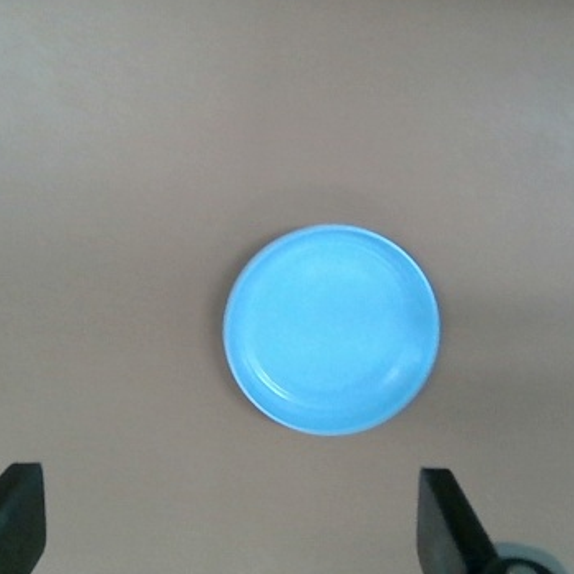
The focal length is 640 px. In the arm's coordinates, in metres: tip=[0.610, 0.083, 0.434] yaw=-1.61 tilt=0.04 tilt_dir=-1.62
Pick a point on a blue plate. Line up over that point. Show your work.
Blue plate: pixel (331, 319)
Where the gripper would land: (244, 258)
Gap right in the picture ≈ 0.080 m
Gap up in the picture ≈ -0.059 m
Picture right, in the arm's axes = (cos(yaw), sin(yaw)) = (cos(-1.61), sin(-1.61)) = (-0.039, -0.999)
Picture up, in the arm's axes = (-sin(yaw), cos(yaw)) = (0.999, -0.039)
Move = gap right * picture right + gap up * picture up = 0.080 * (-0.039, -0.999) + (-0.059) * (0.999, -0.039) = (-0.062, -0.078) m
Goal = tip + move = (0.610, 0.083) + (-0.062, -0.078) = (0.548, 0.005) m
Length of the move = sqrt((-0.062)^2 + (-0.078)^2) = 0.100 m
Already lined up (within 0.02 m)? 0.100 >= 0.02, so no
